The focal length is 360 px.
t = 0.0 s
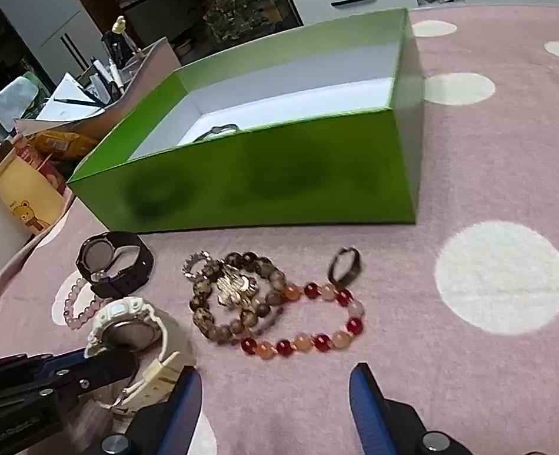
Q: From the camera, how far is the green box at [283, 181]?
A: 205mm
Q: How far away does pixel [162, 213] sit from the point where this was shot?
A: 269mm
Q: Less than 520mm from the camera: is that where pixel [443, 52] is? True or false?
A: true
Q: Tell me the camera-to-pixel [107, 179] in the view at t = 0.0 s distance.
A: 255mm
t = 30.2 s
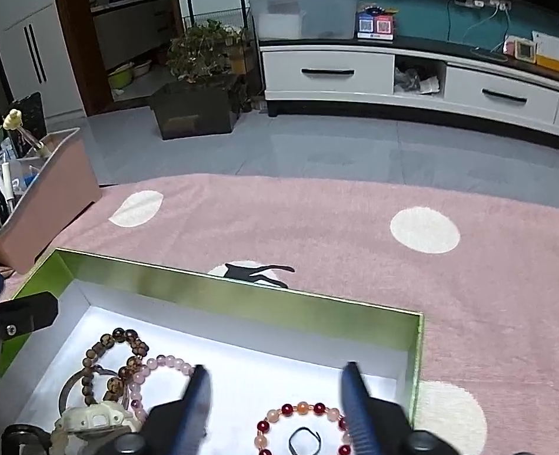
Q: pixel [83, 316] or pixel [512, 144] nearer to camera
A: pixel [83, 316]
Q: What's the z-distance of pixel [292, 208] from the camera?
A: 385mm
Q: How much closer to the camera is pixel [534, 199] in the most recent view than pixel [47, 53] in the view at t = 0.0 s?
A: 1199mm
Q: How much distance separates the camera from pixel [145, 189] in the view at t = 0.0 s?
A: 251mm
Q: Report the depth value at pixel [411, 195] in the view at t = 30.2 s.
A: 383mm
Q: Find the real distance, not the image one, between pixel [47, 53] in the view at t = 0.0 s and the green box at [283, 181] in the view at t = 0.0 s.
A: 3253mm
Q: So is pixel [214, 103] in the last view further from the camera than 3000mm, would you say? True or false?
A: false
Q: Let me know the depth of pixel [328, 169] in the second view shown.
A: 1341mm
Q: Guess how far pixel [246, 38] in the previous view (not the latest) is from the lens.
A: 1727mm
